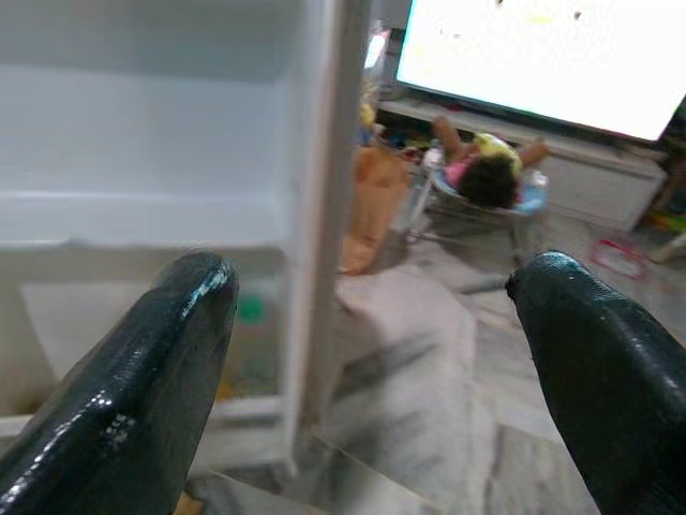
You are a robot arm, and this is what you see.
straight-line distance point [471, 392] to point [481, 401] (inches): 1.3
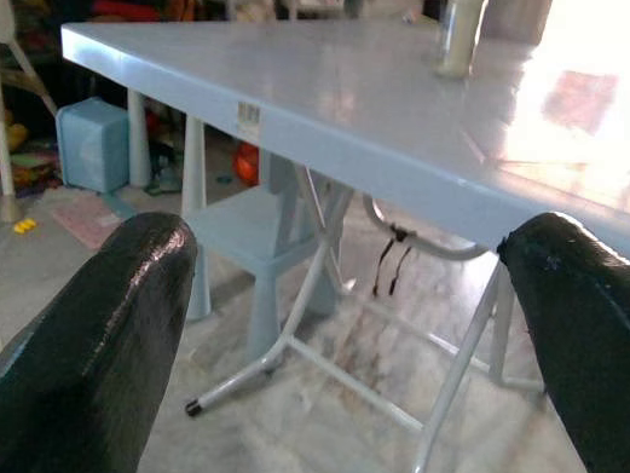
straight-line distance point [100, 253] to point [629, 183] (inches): 14.7
